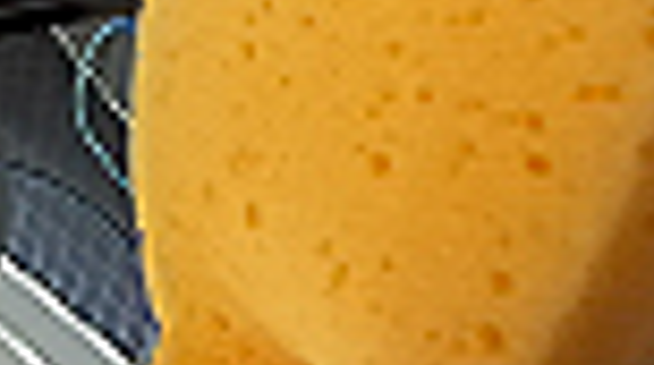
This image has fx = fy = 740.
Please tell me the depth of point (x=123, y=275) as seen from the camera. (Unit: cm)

121.9 cm

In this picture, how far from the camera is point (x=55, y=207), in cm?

124.4 cm

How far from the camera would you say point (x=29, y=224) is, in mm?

1300 mm

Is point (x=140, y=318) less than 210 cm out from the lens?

yes

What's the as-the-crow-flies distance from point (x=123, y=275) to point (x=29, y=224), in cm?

22.1 cm

